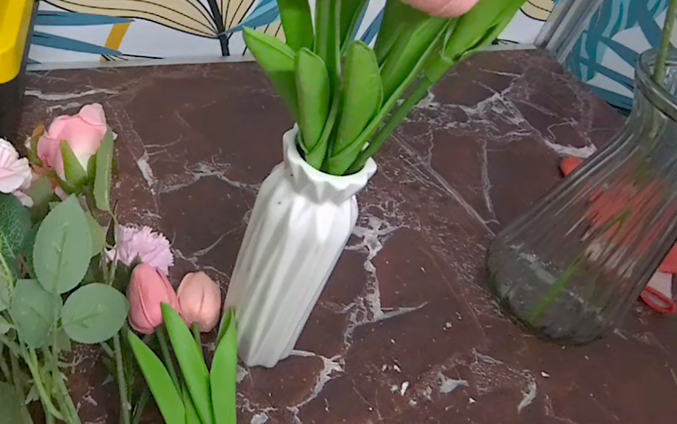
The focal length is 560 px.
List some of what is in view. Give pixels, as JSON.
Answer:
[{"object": "glass vase", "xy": [646, 198]}]

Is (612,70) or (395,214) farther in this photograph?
(612,70)

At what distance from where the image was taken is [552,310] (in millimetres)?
542

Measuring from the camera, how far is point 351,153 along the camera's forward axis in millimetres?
317

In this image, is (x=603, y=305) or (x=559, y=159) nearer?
(x=603, y=305)

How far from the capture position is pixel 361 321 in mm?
507

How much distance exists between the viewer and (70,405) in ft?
1.005

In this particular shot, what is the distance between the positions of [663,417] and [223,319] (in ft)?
1.168

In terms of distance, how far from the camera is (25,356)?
0.982 feet

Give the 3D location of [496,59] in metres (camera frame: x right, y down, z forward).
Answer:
(0.208, -0.208, 0.891)

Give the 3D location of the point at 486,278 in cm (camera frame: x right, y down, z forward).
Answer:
(12.1, 5.2, 59.2)

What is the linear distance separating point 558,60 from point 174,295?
2.497ft

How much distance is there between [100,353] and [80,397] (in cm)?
3.3

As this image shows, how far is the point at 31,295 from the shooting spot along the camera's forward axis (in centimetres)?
30.7

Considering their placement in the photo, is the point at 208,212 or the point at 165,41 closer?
the point at 208,212

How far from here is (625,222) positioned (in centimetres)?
48.9

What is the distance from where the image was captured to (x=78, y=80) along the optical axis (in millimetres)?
566

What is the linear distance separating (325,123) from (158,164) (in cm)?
28.4
